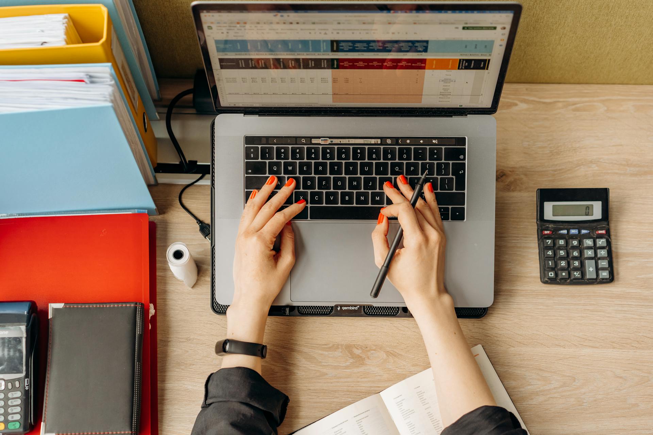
In the real world, how long is the black pen?
Answer:
164 mm
Jaw opening for the smart watch?
Answer:
15 mm
Is the width of the calculator above 60 mm? Return a boolean.
Answer:
true
Let's figure out how wide the white paper roll located at 182,263 is.
Answer:
29 mm
Along whichever side is longest, how long is the laptop keyboard?
Answer:
271 mm
In the real world, how long is the smart watch?
Answer:
61 mm
Longest side of the keyboard key located at 344,212 — how long?
Answer:
85 mm
longest dimension the white paper roll located at 182,263
Answer:
57 mm
